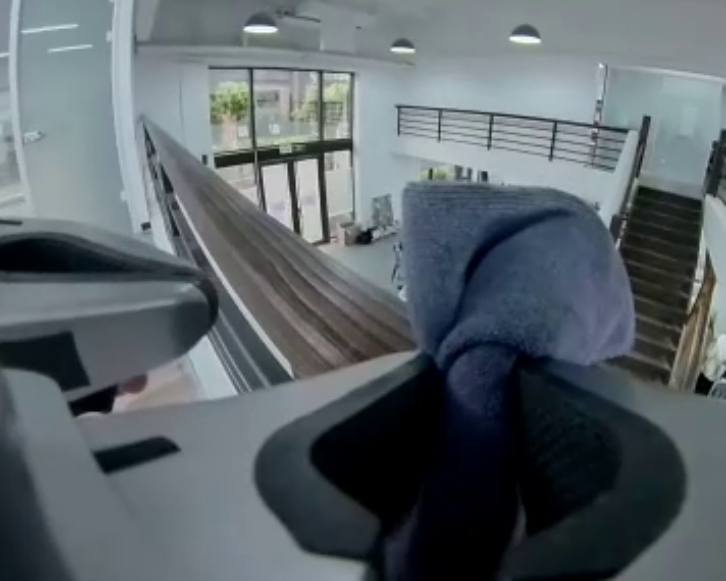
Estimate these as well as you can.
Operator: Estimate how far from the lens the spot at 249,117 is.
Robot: 636.1 cm
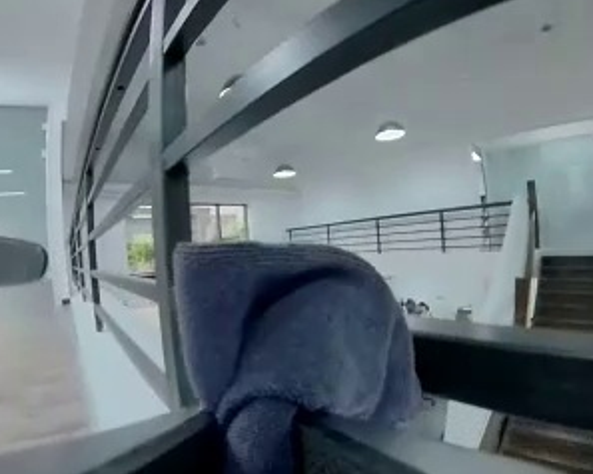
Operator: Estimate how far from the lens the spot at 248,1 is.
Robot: 346.6 cm
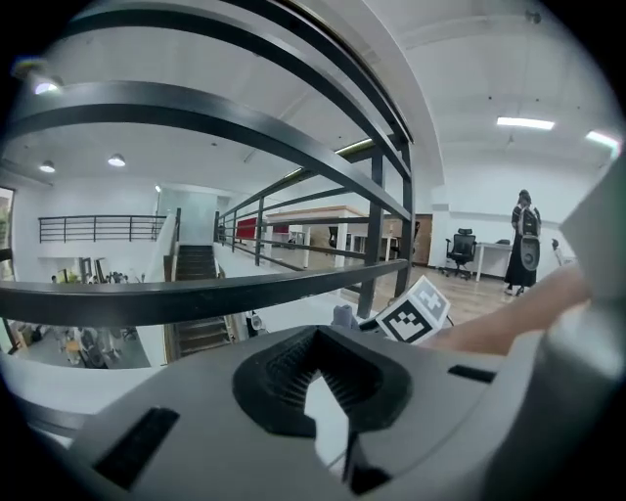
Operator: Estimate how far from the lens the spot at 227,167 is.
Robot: 494.8 cm
